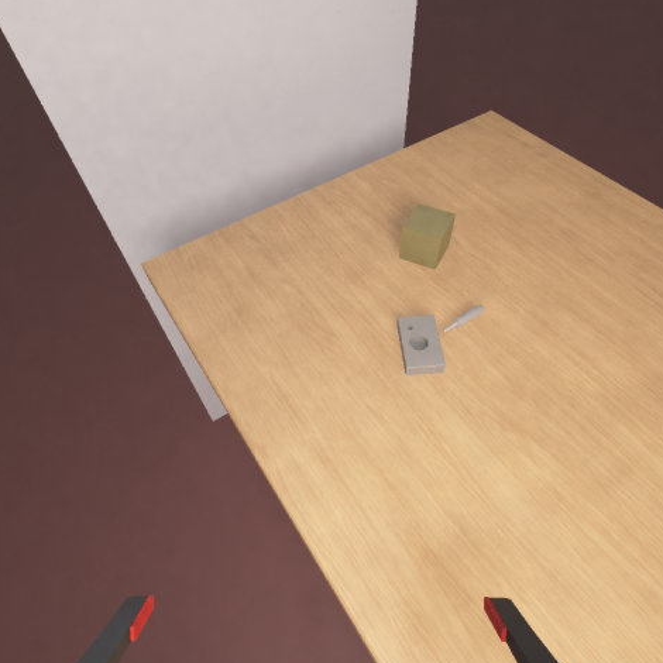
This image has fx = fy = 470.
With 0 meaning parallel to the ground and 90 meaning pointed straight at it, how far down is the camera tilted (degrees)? 51 degrees
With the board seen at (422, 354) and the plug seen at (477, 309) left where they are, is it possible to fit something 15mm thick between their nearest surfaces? No
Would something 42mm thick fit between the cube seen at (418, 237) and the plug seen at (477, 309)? Yes
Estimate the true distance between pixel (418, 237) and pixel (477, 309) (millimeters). 105mm
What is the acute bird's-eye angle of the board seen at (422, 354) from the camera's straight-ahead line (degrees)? 0 degrees
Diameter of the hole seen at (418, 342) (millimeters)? 19mm
